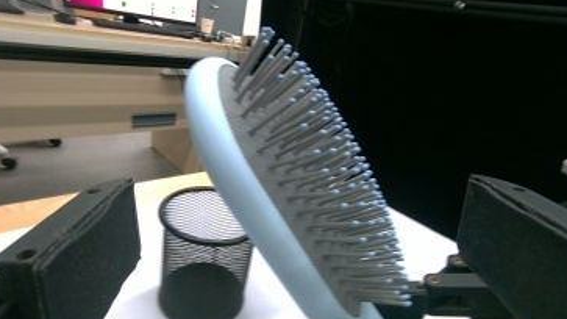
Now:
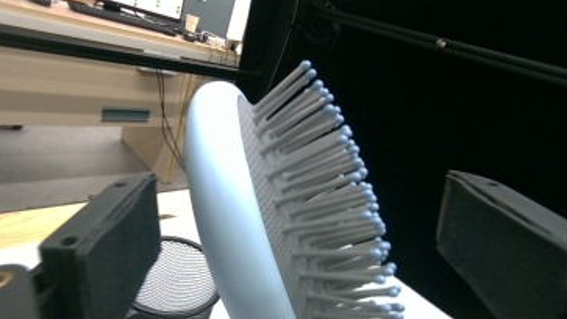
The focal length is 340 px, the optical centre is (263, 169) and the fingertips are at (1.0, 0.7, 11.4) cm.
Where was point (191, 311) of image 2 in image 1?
[234, 240]
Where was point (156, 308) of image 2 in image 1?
[203, 237]
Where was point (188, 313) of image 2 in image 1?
[232, 241]
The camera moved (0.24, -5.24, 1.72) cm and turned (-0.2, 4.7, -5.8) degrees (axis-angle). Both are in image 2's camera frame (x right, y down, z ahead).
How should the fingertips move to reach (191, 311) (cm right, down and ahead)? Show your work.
In image 1: (234, 240)
Lens distortion: small
Without the rotation = (234, 240) rotated by (0.2, -4.7, 5.8) degrees = (199, 235)
Shift in y = 235 − 311 = -76 px
Pixels from centre = 235 − 169 = 66 px
Depth = (focal length × move down − pixels from centre × move ahead) ÷ shift = (340 × (-5.24) − 66 × 1.72) ÷ (-76) = (-1781.6 − 113.52) ÷ (-76) = -1895.12 ÷ (-76) = 24.9 cm
Right of the camera = (x − centre x) × depth ÷ focal length = (191 − 263) × 24.9 ÷ 340 = -5.3 cm
Down from the camera = (y − centre y) × depth ÷ focal length = (311 − 169) × 24.9 ÷ 340 = 10.4 cm
Offset = (right, down, depth) − fingertips = (-5.3, 10.4, 24.9) − (1.0, 0.7, 11.4) = (-6.3, 9.7, 13.5) cm
Between the fingers? no
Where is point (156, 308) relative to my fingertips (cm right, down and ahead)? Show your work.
In image 1: (203, 237)
Lens distortion: small
Without the rotation = (203, 237) rotated by (0.2, -4.7, 5.8) degrees = (167, 229)
Shift in y = 229 − 308 = -79 px
Pixels from centre = 229 − 169 = 60 px
Depth = (focal length × move down − pixels from centre × move ahead) ÷ shift = (340 × (-5.24) − 60 × 1.72) ÷ (-79) = (-1781.6 − 103.2) ÷ (-79) = -1884.8 ÷ (-79) = 23.9 cm
Right of the camera = (x − centre x) × depth ÷ focal length = (156 − 263) × 23.9 ÷ 340 = -7.5 cm
Down from the camera = (y − centre y) × depth ÷ focal length = (308 − 169) × 23.9 ÷ 340 = 9.8 cm
Offset = (right, down, depth) − fingertips = (-7.5, 9.8, 23.9) − (1.0, 0.7, 11.4) = (-8.5, 9.1, 12.5) cm
Between the fingers? no
